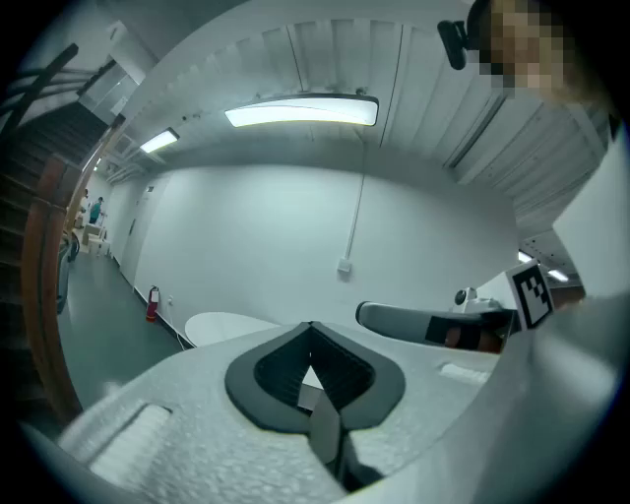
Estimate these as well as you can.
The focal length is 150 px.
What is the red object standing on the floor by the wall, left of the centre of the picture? A fire extinguisher
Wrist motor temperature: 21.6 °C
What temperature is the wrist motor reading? 21.6 °C
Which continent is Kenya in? Kenya is in Africa.
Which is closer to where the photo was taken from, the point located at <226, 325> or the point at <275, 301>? That's the point located at <226, 325>.
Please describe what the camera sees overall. A wide fisheye view shows an indoor space with pale walls, a ribbed ceiling and bright rectangular lights. Dark gripper fingers are in the foreground, with a staircase and a corridor on the left. A black-and-white square marker is visible on the right.
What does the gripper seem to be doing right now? It isn't clear what the task is, but the gripper is held up in a room facing a plain wall.
